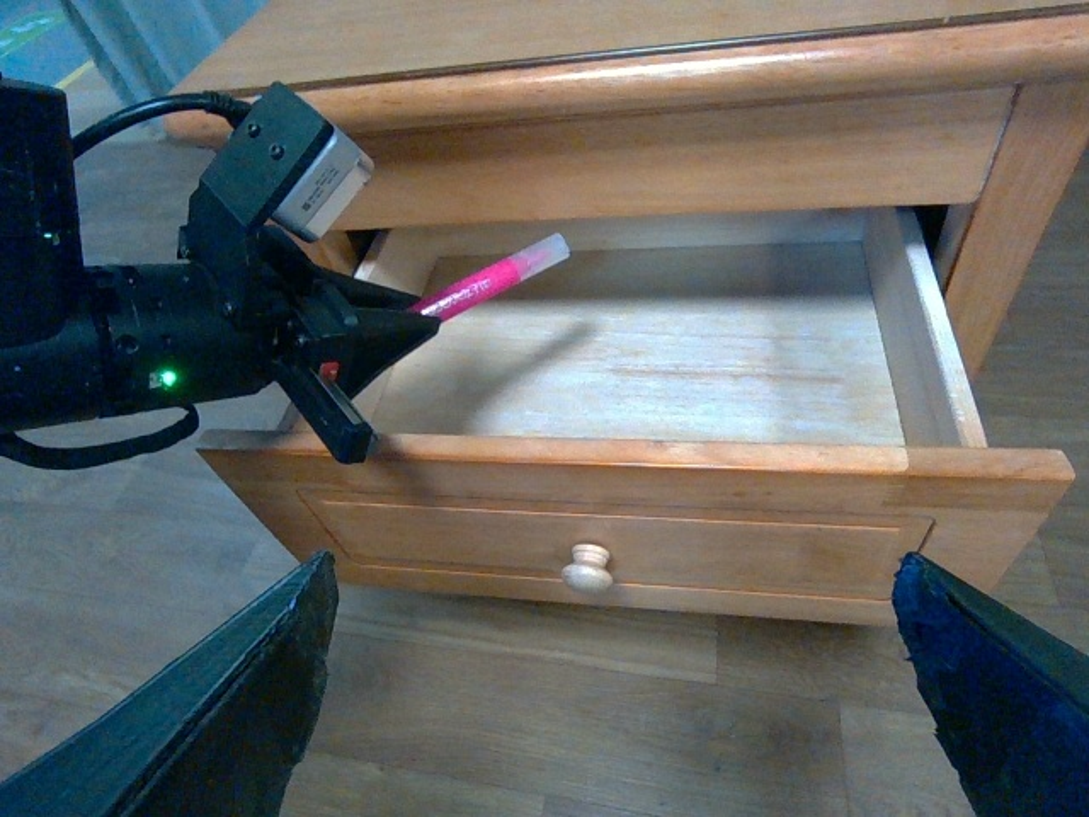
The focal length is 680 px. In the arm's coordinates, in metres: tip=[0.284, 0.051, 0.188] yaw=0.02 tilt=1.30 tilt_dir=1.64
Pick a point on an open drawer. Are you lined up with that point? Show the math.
Open drawer: pixel (681, 361)
Going straight down, the gripper lands: below the image
Error right in the image: about 0.042 m
Error up in the image: about 0.281 m
Image right, in the arm's axes = (cos(yaw), sin(yaw)) = (cos(0.02), sin(0.02)) = (1.000, 0.020)
Image up, in the arm's axes = (-sin(yaw), cos(yaw)) = (-0.020, 1.000)
Move = error right * image right + error up * image up = 0.042 * (1.000, 0.020) + 0.281 * (-0.020, 1.000) = (0.036, 0.282) m
New position = tip + move = (0.284, 0.051) + (0.036, 0.282) = (0.320, 0.333) m
Length of the move = sqrt(0.036^2 + 0.282^2) = 0.284 m
Lined up (within 0.02 m)? 0.284 >= 0.02, so no
